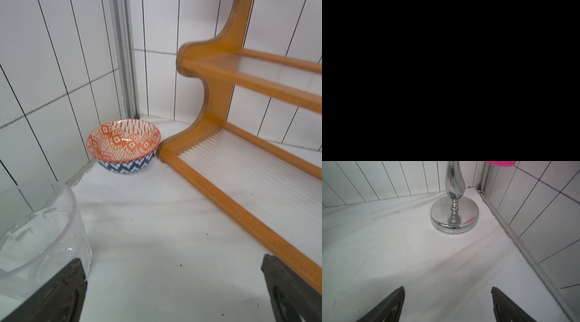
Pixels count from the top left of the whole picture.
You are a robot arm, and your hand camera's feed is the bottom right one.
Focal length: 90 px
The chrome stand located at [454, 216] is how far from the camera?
0.252 metres

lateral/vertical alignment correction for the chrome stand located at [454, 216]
0.019 metres right and 0.033 metres up

